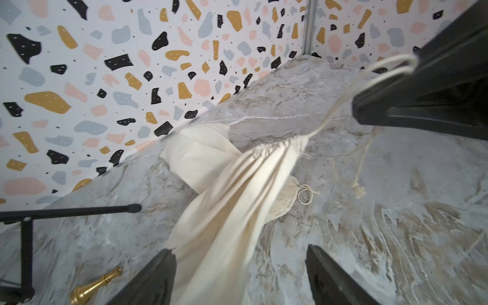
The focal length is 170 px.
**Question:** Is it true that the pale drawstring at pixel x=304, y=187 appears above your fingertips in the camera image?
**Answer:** Yes.

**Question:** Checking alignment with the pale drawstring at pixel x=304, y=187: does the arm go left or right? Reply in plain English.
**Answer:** To bring the tool in line with the pale drawstring at pixel x=304, y=187, nudge it right.

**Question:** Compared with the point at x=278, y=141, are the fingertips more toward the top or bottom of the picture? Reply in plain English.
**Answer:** The fingertips are nearer the bottom of the picture than the point at x=278, y=141.

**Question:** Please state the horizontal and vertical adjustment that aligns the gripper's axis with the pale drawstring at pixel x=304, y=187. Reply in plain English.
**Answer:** The in-plane displacement from the gripper axis to the pale drawstring at pixel x=304, y=187 amounts to 12.8 centimeters right and 11.9 centimeters down.

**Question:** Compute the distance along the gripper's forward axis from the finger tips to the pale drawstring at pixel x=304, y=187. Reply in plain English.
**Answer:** The fingertips would draw even with the pale drawstring at pixel x=304, y=187 after a forward move of 22.2 centimeters.

